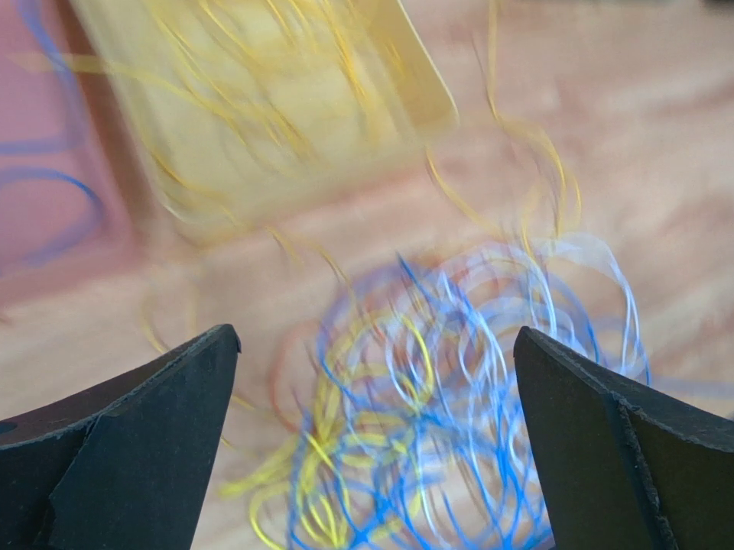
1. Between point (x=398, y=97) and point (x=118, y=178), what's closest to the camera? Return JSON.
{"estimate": "point (x=118, y=178)"}
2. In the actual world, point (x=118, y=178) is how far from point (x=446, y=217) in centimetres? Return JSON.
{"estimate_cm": 21.5}
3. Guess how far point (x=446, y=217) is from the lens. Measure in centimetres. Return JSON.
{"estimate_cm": 35.6}
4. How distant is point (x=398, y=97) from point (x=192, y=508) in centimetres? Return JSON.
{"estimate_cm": 30.7}
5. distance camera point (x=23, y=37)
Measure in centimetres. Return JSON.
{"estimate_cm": 30.6}
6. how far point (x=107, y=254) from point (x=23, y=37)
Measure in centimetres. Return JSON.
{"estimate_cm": 14.5}
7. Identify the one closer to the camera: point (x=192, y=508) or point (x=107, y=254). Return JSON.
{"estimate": "point (x=192, y=508)"}
